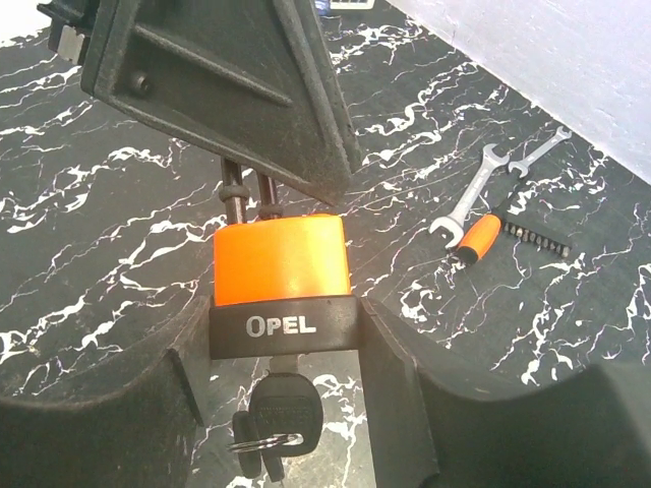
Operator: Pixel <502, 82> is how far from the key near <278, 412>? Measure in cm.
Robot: approx. 64.8 centimetres
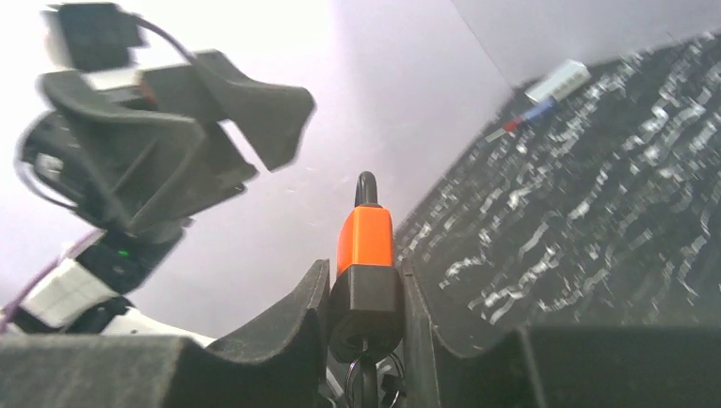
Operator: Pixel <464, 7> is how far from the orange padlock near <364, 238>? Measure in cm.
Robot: approx. 91.9 centimetres
